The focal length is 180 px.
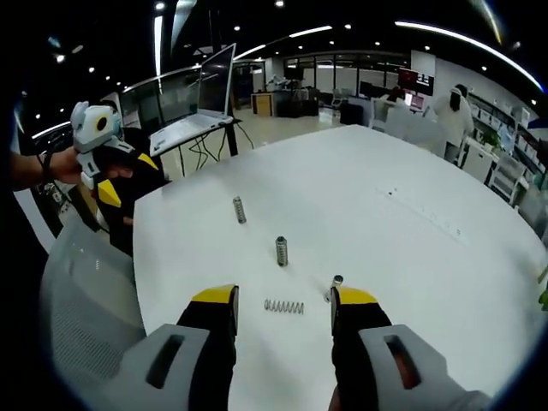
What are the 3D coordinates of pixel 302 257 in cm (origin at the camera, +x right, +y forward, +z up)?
(3.5, 28.2, -7.7)

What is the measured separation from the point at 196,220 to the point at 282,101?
4.957 m

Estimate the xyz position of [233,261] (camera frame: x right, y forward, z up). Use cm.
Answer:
(-7.8, 28.1, -8.6)

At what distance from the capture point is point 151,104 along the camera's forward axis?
13.238ft

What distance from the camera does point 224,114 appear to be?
45.8 cm

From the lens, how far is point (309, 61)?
4.293m

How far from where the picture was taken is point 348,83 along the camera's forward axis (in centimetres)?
424.2

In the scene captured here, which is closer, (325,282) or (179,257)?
(325,282)

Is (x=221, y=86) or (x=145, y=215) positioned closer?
(x=145, y=215)

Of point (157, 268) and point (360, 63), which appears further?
point (360, 63)

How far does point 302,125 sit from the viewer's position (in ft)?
12.347

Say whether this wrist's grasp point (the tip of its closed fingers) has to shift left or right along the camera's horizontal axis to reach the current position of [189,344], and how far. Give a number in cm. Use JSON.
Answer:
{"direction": "left", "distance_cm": 3.9}

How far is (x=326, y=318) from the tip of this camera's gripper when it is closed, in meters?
0.124

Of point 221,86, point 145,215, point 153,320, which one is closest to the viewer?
point 153,320

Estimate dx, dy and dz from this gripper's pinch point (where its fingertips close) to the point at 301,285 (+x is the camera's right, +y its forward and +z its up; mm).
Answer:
(26, 118, -48)

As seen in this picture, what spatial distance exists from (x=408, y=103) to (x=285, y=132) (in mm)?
2457

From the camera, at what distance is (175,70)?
3.782m

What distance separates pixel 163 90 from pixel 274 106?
3.811 metres

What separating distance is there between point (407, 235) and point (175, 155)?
3611 millimetres

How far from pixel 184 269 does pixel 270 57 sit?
6.552 metres

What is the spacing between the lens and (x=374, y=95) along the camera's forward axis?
3.786 metres

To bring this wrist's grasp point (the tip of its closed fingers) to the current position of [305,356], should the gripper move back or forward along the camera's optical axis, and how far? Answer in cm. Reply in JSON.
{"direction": "forward", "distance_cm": 3.7}

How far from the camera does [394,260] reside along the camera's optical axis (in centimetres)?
25.7

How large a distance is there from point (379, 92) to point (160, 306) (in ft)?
18.723

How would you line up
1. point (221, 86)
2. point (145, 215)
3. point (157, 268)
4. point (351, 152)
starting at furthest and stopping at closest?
point (351, 152)
point (221, 86)
point (145, 215)
point (157, 268)

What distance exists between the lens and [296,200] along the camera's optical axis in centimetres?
39.8

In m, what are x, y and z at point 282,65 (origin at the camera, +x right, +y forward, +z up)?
(0.059, 4.547, 4.688)
